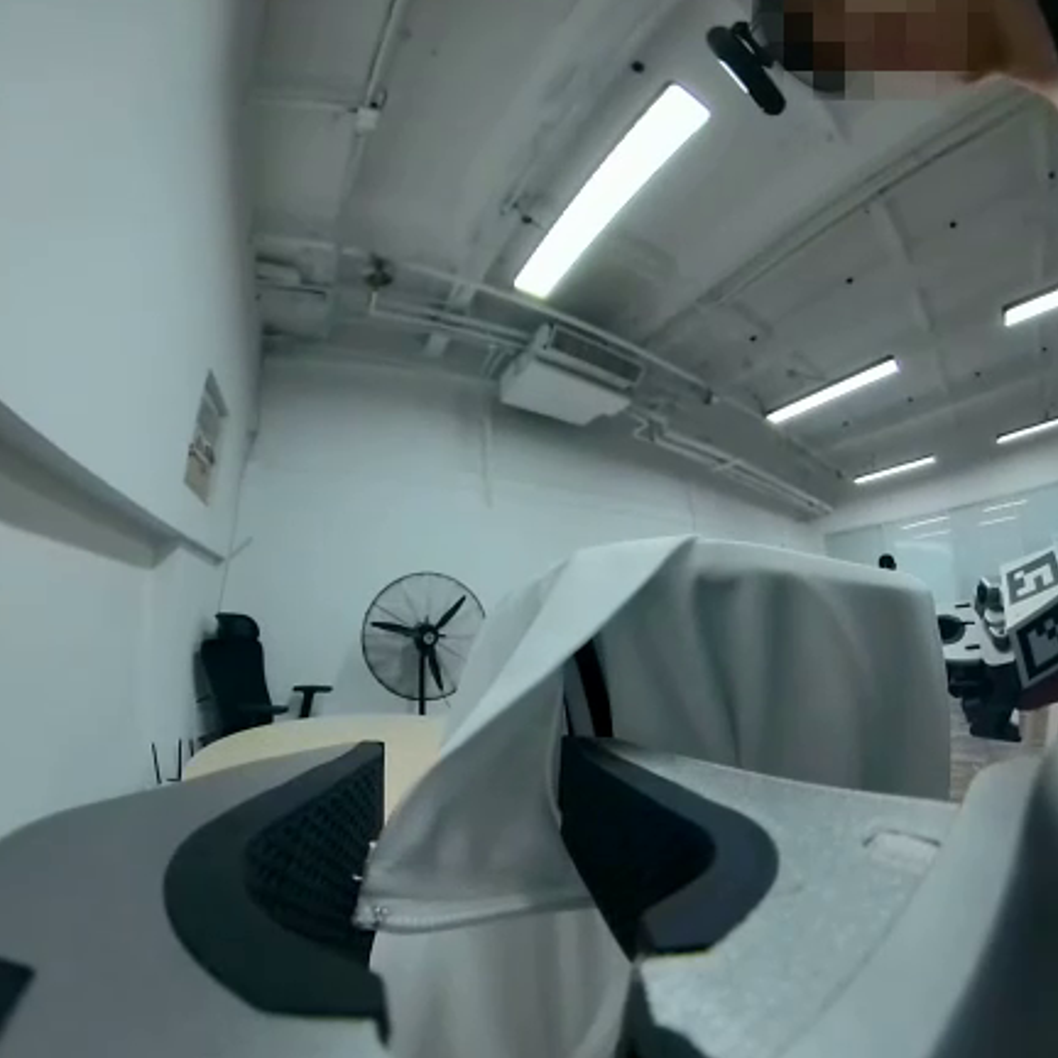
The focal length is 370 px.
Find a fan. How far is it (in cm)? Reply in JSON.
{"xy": [422, 623], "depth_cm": 224.5}
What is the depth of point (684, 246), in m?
1.88
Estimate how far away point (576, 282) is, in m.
2.31
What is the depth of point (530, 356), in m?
2.47
